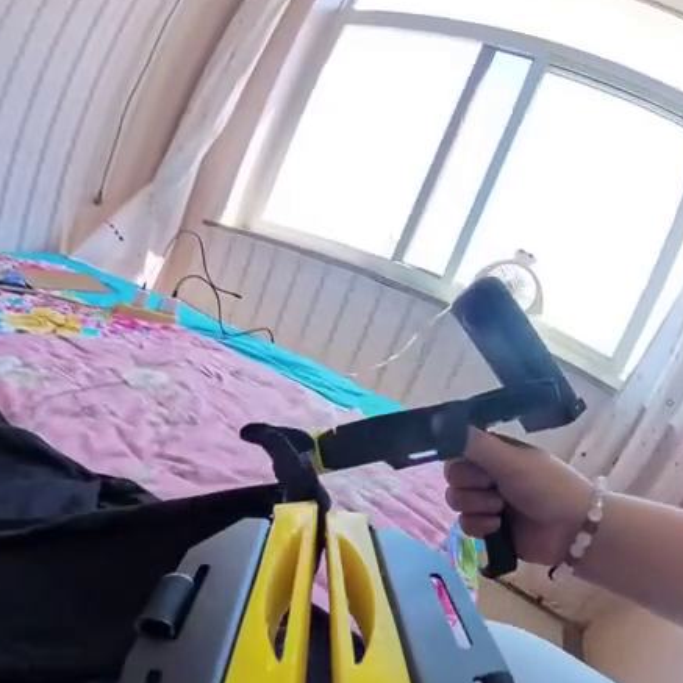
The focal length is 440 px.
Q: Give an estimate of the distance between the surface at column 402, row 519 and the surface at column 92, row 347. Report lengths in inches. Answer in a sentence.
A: The estimated distance from the surface at column 92, row 347 to the surface at column 402, row 519 is 30.5 inches.
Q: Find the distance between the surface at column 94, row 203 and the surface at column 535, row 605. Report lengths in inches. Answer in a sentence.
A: A straight line from the surface at column 94, row 203 to the surface at column 535, row 605 would be 119.3 inches long.
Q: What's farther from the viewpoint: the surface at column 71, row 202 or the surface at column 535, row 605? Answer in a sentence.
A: Of the surface at column 71, row 202 and the surface at column 535, row 605, the one with the larger depth is the surface at column 71, row 202.
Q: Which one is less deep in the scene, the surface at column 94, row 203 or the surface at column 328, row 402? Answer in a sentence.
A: Between the surface at column 328, row 402 and the surface at column 94, row 203, the nearer to the camera turns out to be the surface at column 328, row 402.
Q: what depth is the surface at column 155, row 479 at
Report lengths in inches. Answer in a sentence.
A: Looking through the camera, the surface at column 155, row 479 is about 20.1 inches away.
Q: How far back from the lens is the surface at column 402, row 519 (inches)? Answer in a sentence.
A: Seen from the camera, the surface at column 402, row 519 lies at a depth of 25.9 inches.
